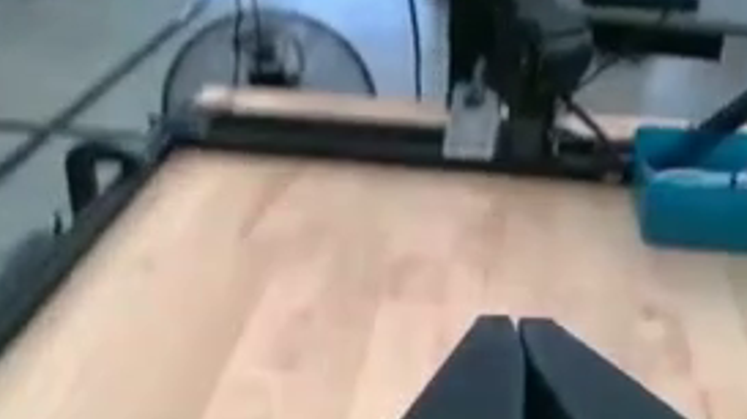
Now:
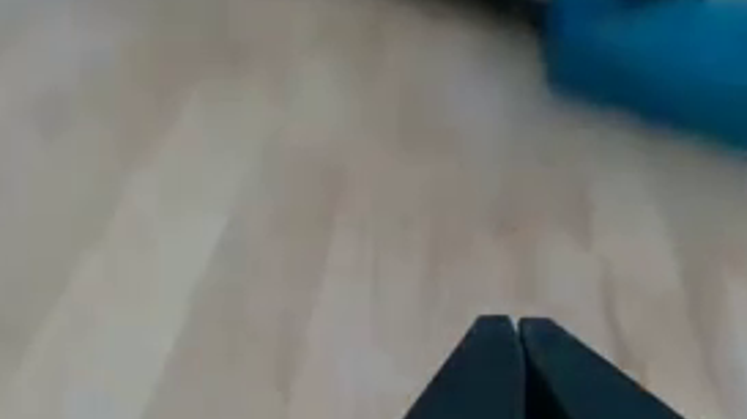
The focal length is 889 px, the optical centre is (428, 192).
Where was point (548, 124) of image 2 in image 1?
[646, 271]
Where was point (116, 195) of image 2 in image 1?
[340, 416]
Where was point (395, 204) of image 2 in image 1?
hidden
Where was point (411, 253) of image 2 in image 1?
hidden
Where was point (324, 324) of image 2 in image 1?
out of view
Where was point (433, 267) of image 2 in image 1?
out of view
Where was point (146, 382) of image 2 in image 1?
out of view
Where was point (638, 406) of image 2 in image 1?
on the gripper
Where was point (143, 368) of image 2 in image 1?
out of view
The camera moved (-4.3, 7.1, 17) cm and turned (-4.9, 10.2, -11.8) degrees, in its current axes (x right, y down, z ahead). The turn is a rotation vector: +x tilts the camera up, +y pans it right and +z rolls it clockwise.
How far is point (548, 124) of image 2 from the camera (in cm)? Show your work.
Same point in image 1: (646, 271)
Lens distortion: small
With the camera's turn undone = (646, 271) rotated by (4.9, -10.2, 11.8) degrees = (472, 220)
Shift in y = 220 − 124 = 96 px
Pixels from centre = 220 − 192 = 28 px
Depth = (focal length × move down − pixels from centre × move ahead) / shift = (889 × 7.1 − 28 × 17) / 96 = (6311.9 − 476) / 96 = 5835.9 / 96 = 60.8 cm
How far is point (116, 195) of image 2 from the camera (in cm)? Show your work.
Same point in image 1: (340, 416)
Lens distortion: small
With the camera's turn undone = (340, 416) rotated by (4.9, -10.2, 11.8) degrees = (142, 304)
Shift in y = 304 − 195 = 109 px
Pixels from centre = 304 − 192 = 112 px
Depth = (focal length × move down − pixels from centre × move ahead) / shift = (889 × 7.1 − 112 × 17) / 109 = (6311.9 − 1904) / 109 = 4407.9 / 109 = 40.4 cm
